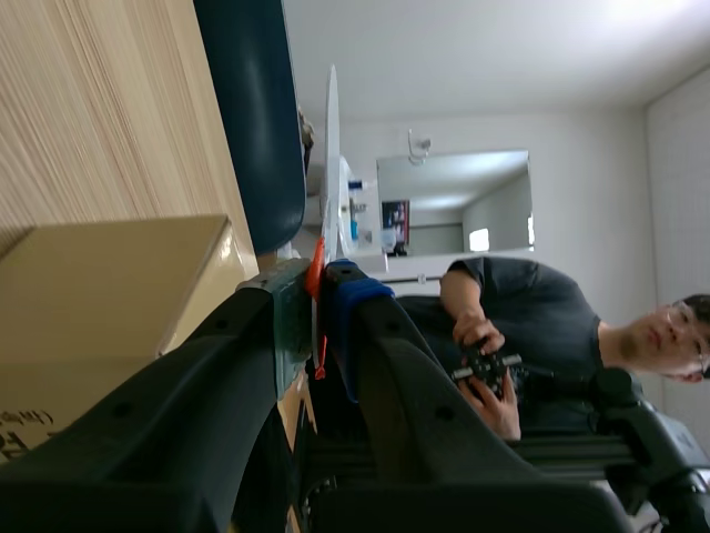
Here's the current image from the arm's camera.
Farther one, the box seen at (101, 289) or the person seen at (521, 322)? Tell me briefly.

The person, I'd say.

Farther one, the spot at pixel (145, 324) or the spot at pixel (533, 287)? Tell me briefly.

The spot at pixel (533, 287), I'd say.

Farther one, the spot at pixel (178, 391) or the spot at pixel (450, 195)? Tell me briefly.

The spot at pixel (450, 195), I'd say.

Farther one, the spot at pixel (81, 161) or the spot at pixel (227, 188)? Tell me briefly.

The spot at pixel (227, 188), I'd say.

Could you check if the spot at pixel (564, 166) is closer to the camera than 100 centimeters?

no

